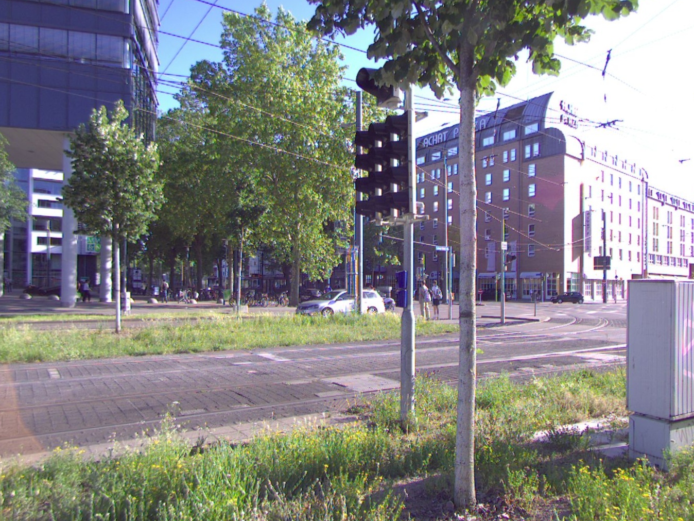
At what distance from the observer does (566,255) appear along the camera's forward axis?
6985 cm

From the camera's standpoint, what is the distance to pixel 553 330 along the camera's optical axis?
59.2ft

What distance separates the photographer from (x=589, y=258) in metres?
74.4

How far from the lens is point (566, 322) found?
21.7 meters

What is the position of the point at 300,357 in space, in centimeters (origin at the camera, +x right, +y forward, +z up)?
(-98, 1078, -200)

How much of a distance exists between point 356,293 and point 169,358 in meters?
12.2

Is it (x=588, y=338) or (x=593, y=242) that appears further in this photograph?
(x=593, y=242)

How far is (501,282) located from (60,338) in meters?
71.3

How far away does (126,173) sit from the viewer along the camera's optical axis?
14175 mm

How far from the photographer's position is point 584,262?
241 feet

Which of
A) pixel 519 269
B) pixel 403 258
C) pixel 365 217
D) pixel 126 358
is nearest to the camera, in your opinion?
pixel 403 258

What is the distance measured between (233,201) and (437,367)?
19.7 meters

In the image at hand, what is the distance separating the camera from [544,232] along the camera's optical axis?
7096cm

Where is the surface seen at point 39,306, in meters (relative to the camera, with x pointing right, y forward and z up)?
(-16.51, 27.06, -2.40)

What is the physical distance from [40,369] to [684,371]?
32.0 ft

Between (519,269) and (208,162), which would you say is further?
(519,269)

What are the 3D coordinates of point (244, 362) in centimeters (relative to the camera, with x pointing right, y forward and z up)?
(-210, 1034, -201)

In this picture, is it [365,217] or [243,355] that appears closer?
[365,217]

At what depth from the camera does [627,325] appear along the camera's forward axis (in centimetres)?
427

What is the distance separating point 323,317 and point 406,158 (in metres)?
14.7

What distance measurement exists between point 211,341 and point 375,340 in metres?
4.50

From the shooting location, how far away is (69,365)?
926cm

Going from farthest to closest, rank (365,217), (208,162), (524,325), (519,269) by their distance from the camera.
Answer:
1. (519,269)
2. (208,162)
3. (524,325)
4. (365,217)
